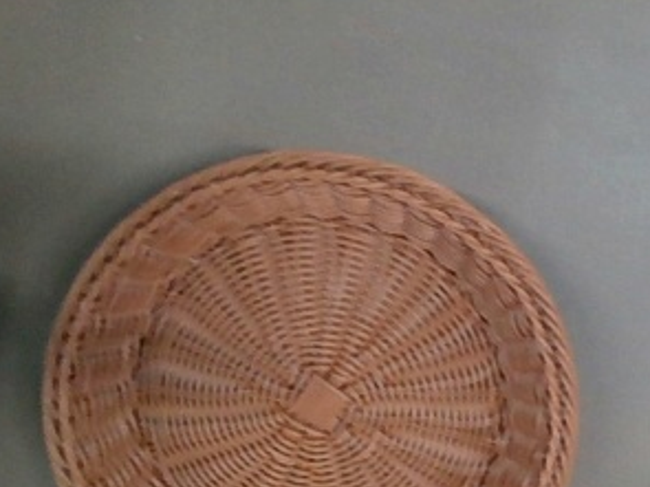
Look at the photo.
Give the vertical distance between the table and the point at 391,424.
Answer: 2.0cm.
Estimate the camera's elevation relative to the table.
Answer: 51.0cm.
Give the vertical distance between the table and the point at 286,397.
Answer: 2.0cm.
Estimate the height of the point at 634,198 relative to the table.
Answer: 0.0cm.
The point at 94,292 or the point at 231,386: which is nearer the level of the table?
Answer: The point at 231,386.
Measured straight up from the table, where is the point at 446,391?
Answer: 1.9cm.
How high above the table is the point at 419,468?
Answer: 1.7cm.
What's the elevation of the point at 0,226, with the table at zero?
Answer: 0.0cm.
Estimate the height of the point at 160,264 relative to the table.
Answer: 3.3cm.
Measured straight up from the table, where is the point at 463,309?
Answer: 1.9cm.
